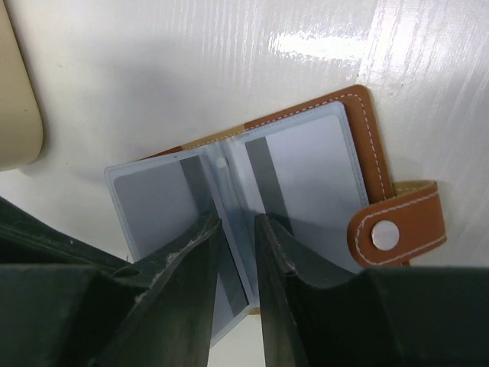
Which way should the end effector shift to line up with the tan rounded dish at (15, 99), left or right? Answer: left
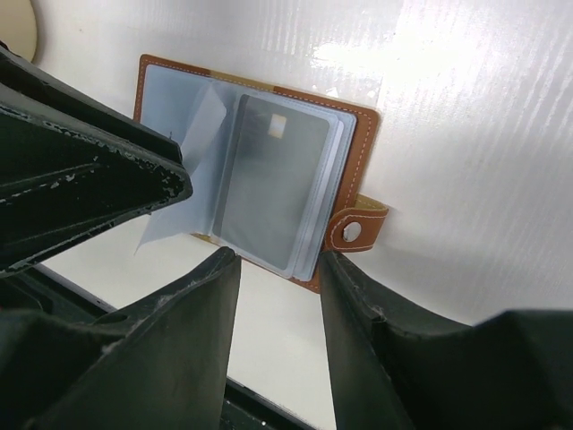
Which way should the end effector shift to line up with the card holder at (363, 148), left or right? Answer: right
